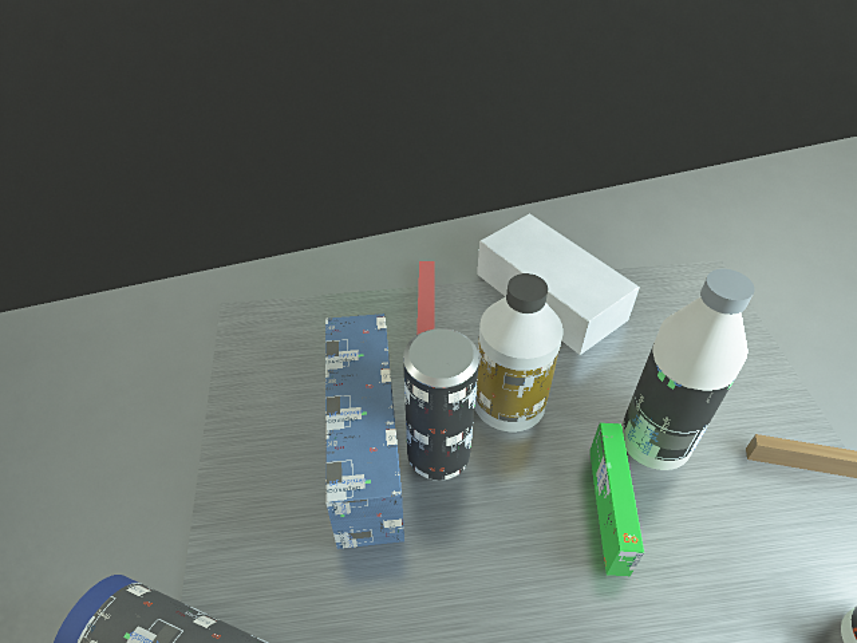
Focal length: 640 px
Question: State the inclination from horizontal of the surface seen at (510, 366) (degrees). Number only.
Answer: 90

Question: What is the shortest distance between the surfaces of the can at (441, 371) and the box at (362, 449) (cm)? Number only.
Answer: 0.9

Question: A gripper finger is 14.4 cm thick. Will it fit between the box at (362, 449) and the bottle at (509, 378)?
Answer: No

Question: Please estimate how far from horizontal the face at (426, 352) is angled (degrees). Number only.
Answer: 0

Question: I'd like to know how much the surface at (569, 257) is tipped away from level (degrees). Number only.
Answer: 0

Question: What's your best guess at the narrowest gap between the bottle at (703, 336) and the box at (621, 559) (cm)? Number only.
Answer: 1.4

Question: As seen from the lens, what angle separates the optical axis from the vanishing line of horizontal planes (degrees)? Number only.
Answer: 47

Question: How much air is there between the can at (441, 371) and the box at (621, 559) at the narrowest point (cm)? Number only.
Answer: 10.2

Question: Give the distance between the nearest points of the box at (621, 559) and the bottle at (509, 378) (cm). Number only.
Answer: 5.0

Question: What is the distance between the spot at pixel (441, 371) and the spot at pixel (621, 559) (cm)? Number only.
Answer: 18.6

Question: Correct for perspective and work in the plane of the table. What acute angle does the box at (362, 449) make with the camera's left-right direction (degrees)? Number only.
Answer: 83

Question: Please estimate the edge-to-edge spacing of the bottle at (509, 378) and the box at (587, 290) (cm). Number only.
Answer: 5.8

